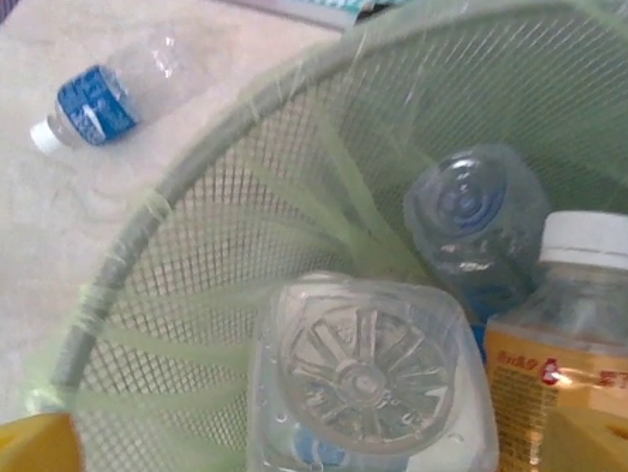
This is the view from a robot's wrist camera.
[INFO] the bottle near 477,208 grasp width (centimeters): 4.8
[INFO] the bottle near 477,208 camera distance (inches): 7.6
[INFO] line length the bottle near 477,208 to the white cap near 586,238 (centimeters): 3.6
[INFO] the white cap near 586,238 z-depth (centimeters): 18.1
